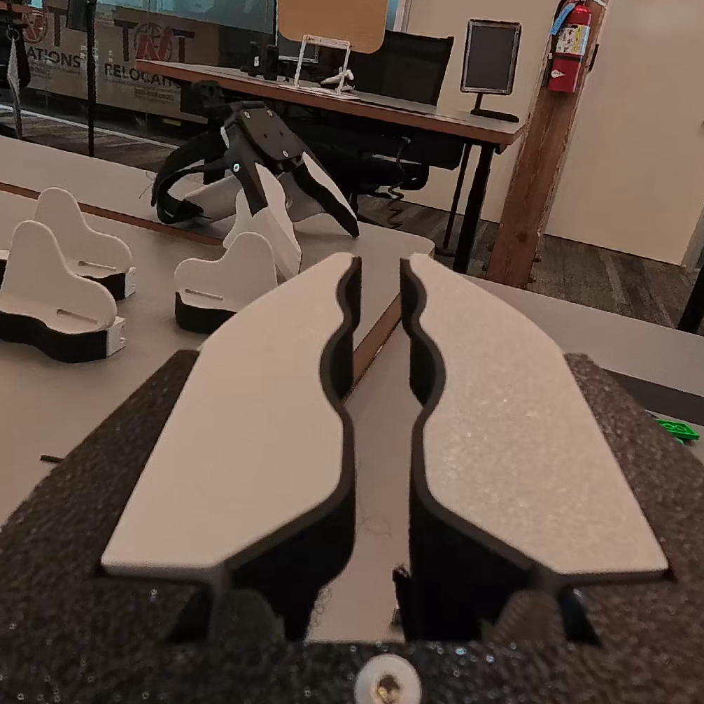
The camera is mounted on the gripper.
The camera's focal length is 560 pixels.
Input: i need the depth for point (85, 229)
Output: Approximately 0.331 m.
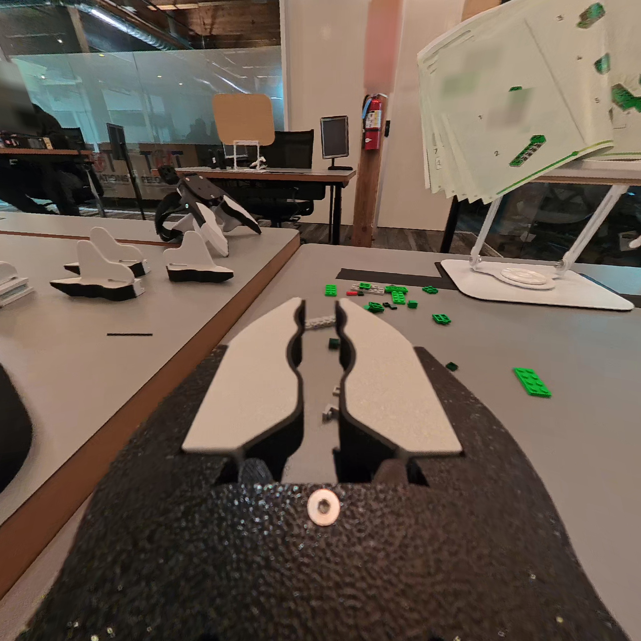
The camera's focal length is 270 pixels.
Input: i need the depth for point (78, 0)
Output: Approximately 3.053 m.
